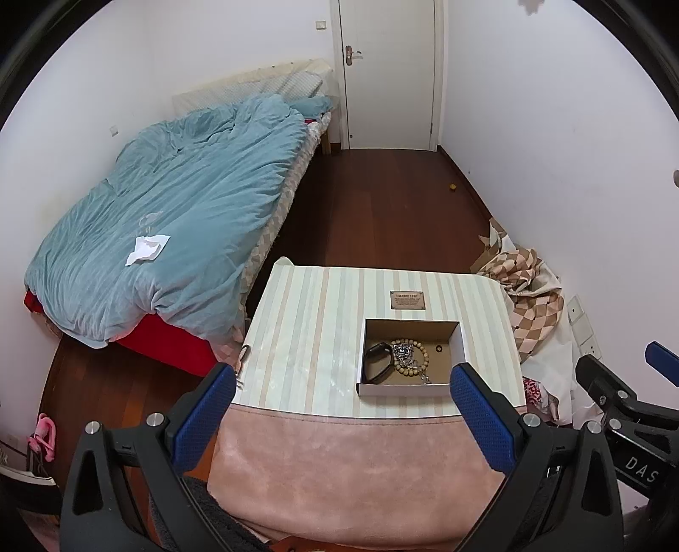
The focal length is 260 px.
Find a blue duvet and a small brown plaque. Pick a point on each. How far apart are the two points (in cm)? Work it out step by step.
Blue duvet: pixel (169, 212), depth ≈ 66.1 cm
Small brown plaque: pixel (408, 299), depth ≈ 55.7 cm
Difference in the image plane ≈ 73.2 cm
Depth difference = 66.1 - 55.7 = 10.4 cm
Total distance = sqrt(difference in the image plane^2 + depth difference^2) = sqrt(73.2^2 + 10.4^2) = 73.9 cm
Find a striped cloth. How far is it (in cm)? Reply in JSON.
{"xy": [306, 331], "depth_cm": 52.0}
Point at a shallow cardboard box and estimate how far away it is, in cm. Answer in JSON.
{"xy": [456, 335], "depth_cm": 43.5}
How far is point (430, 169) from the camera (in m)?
1.923
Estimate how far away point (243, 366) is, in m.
0.474
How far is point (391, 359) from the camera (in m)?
0.450
